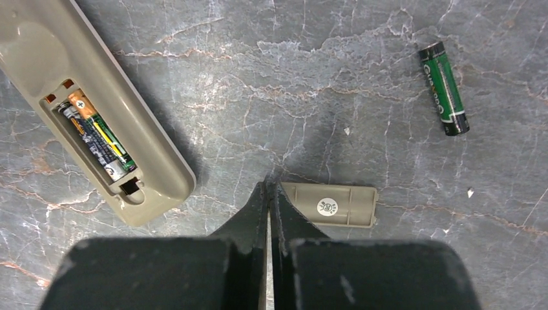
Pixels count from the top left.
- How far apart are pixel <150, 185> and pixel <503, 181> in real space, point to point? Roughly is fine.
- 18 centimeters
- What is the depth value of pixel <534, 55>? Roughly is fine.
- 12 centimeters
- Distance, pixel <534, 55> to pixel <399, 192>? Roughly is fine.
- 8 centimeters
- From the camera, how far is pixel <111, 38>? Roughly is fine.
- 14 centimeters
